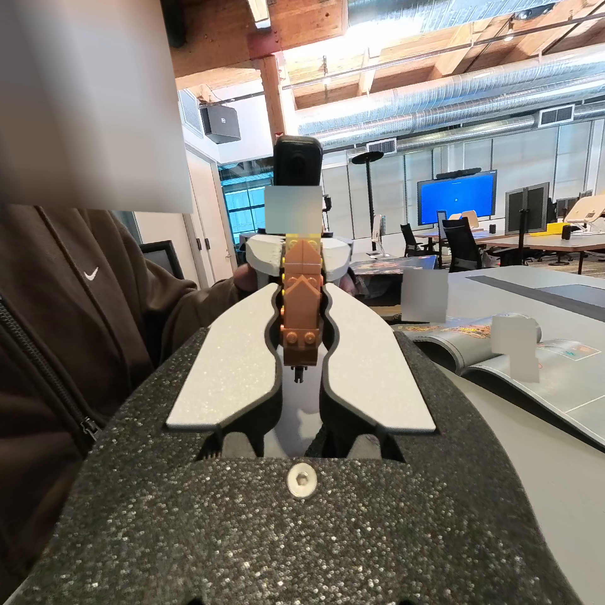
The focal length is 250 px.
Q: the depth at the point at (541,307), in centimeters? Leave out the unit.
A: 44.0
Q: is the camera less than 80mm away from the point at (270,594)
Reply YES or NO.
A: YES
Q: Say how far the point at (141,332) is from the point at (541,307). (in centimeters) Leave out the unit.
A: 63.7
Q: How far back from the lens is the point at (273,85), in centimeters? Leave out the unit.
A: 274.3
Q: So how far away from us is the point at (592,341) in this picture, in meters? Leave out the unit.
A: 0.316
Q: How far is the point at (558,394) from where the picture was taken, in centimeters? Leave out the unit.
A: 21.6
